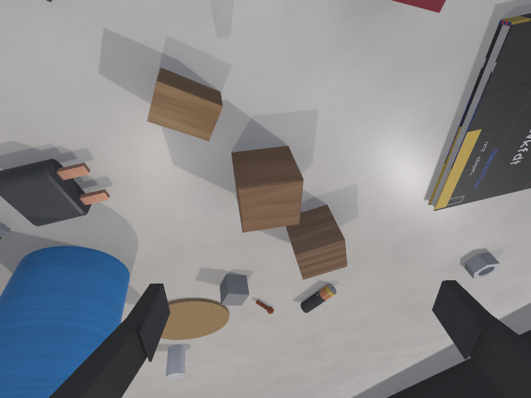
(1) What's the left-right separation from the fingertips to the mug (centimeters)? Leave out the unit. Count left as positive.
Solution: +15.1
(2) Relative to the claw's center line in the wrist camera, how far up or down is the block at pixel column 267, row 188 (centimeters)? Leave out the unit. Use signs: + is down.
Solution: -1.5
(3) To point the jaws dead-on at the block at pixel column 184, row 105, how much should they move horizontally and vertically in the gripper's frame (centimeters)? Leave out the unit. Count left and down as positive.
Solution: (+5.5, -6.2)
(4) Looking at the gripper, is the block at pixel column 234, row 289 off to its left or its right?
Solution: left
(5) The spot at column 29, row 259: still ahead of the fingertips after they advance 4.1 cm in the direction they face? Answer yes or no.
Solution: yes
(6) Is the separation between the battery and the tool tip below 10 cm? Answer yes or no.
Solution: no
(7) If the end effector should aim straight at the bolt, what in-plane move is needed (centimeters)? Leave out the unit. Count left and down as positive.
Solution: (+1.3, +19.0)
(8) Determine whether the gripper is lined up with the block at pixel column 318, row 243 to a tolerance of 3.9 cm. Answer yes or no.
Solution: no
